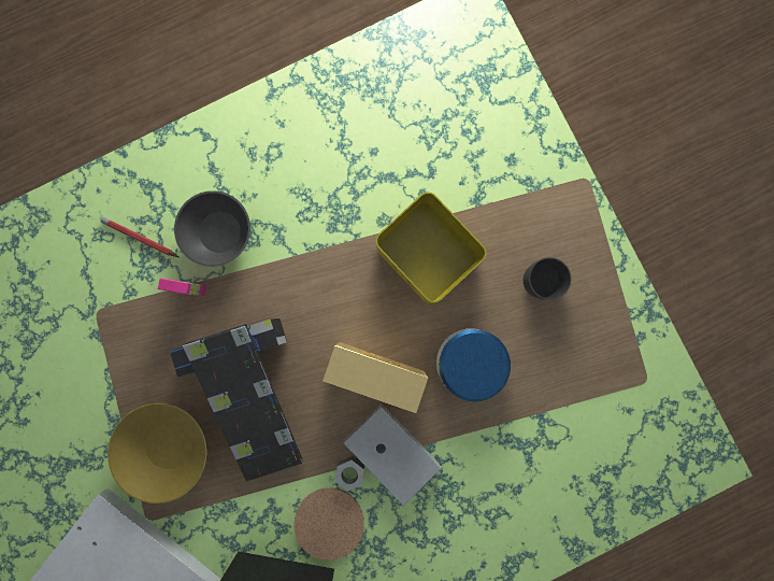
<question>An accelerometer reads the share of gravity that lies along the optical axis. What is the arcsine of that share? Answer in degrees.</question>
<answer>88 deg</answer>
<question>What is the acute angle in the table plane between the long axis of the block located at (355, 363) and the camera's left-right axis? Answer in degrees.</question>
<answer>19 deg</answer>
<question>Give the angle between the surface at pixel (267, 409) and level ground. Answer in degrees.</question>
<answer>19 deg</answer>
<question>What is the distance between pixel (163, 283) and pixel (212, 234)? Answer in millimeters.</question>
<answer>88 mm</answer>
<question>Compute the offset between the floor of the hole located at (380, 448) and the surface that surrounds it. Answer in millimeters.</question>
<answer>18 mm</answer>
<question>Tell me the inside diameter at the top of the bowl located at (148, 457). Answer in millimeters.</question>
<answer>112 mm</answer>
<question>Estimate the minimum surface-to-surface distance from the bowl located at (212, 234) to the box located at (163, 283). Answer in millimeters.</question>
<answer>23 mm</answer>
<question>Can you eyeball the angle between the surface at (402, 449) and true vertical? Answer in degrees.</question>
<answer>90 deg</answer>
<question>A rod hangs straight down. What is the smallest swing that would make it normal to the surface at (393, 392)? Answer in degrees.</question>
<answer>0 deg</answer>
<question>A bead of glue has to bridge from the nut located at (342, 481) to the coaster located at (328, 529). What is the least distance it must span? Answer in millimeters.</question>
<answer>8 mm</answer>
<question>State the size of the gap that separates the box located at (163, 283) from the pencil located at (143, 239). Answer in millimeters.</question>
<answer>29 mm</answer>
